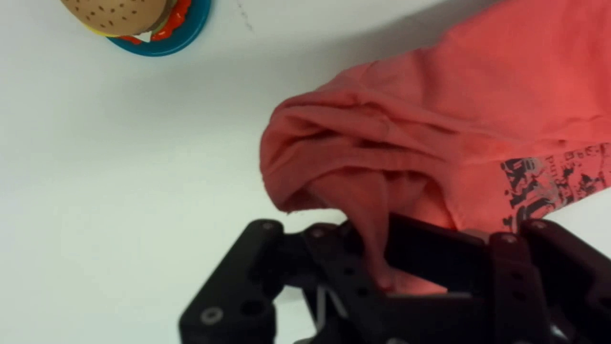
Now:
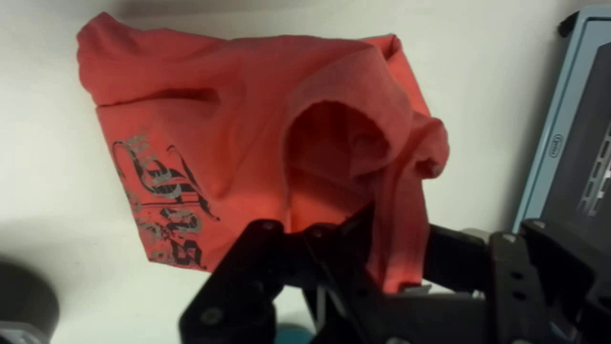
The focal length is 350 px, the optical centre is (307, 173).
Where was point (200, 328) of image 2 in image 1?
on the gripper
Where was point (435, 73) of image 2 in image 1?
out of view
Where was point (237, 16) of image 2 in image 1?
out of view
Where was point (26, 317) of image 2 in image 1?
hidden
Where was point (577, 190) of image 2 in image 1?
out of view
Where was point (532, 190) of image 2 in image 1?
out of view
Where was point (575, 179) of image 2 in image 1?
out of view
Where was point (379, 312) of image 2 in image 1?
on the gripper
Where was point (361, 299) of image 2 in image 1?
on the gripper
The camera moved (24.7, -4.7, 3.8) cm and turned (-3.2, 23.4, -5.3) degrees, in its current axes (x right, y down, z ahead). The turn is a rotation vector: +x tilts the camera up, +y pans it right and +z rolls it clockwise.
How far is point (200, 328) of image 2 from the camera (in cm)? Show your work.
Same point in image 1: it moves with the camera, so can't triangulate
Depth ≈ 8.3 cm
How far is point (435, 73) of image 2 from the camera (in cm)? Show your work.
Same point in image 1: out of view, so can't triangulate
Depth ≈ 34.8 cm
